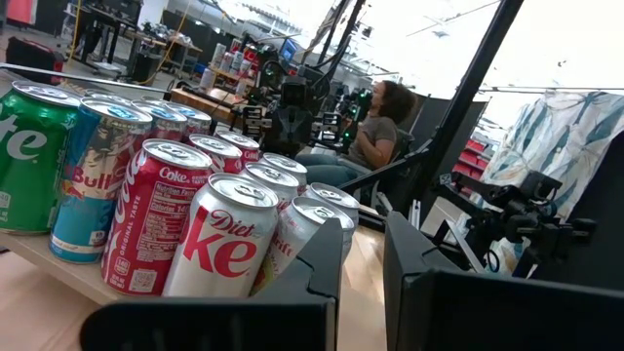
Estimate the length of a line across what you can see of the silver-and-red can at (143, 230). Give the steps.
Actual span ~ 12.8 cm
Edges: (119, 291), (180, 143)
Apparent span = sqrt((180 - 119)**2 + (291 - 143)**2) = 160 px
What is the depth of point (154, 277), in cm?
25.1
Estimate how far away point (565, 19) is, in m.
3.561
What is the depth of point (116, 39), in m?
4.974
